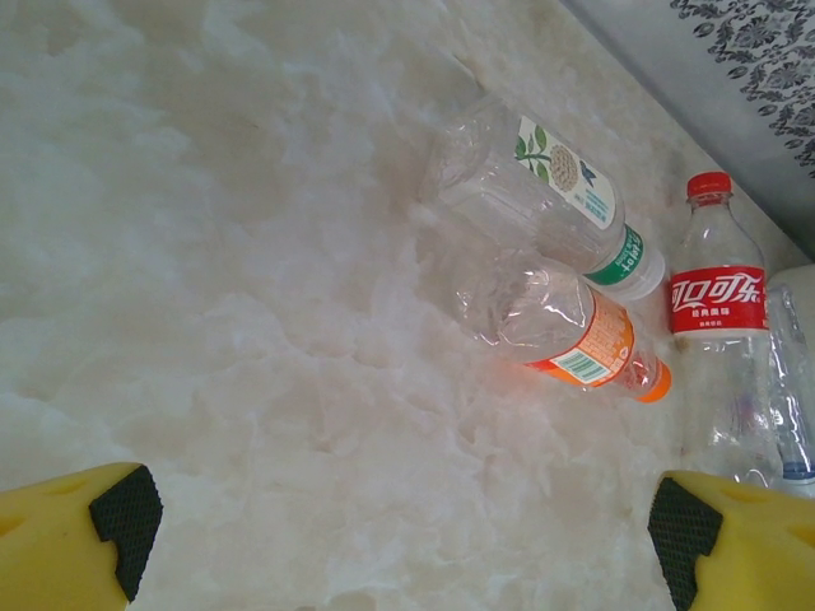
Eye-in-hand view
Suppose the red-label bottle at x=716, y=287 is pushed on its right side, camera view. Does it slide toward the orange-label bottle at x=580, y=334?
Yes
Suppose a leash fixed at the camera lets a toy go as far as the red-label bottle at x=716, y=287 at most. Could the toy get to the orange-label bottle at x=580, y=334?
Yes
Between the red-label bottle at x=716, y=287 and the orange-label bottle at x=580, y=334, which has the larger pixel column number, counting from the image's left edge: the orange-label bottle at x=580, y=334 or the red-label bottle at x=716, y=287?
The red-label bottle
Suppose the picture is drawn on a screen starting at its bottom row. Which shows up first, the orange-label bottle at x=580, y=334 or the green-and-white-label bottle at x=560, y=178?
The orange-label bottle
